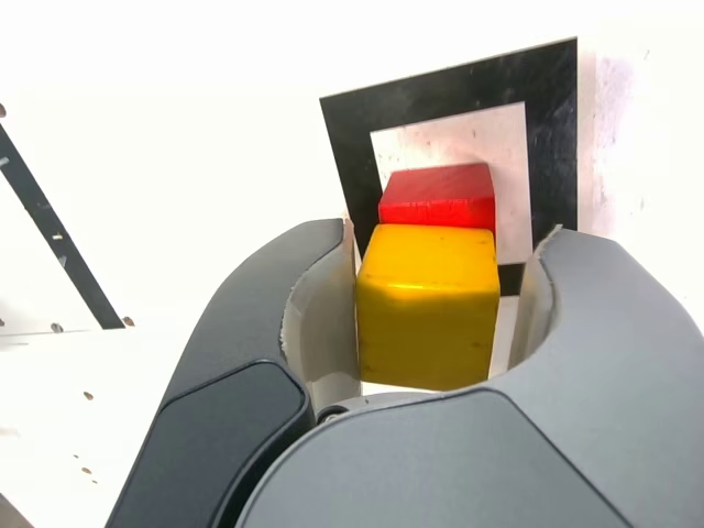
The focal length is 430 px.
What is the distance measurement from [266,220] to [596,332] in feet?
0.553

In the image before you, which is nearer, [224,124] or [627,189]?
[627,189]

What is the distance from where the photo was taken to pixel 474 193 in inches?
5.65

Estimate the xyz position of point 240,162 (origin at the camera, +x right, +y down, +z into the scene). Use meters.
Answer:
(-0.051, -0.048, 0.202)

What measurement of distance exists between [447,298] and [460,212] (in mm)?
40

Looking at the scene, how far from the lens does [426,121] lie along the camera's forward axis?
6.85 inches

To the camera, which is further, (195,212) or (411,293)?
(195,212)

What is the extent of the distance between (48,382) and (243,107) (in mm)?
287

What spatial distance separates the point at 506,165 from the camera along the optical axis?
176 mm

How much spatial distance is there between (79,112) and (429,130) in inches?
6.65

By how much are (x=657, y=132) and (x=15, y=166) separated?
307 mm

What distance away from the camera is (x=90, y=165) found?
0.727 ft

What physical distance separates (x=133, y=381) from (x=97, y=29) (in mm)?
227

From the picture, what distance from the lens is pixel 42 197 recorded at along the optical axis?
0.787 feet

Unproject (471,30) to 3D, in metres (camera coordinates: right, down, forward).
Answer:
(0.044, -0.085, 0.155)

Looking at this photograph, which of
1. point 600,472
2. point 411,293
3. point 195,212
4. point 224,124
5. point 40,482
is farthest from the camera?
point 40,482

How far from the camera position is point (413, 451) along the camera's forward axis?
2.20 inches

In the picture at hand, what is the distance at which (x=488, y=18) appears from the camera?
0.497 ft

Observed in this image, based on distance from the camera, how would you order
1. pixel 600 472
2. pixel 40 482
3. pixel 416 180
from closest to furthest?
pixel 600 472 < pixel 416 180 < pixel 40 482

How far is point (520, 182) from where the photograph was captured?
0.178 m

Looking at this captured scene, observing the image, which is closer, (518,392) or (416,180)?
(518,392)

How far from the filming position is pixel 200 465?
61 mm

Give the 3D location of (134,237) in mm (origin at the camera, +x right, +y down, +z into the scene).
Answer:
(-120, -15, 239)
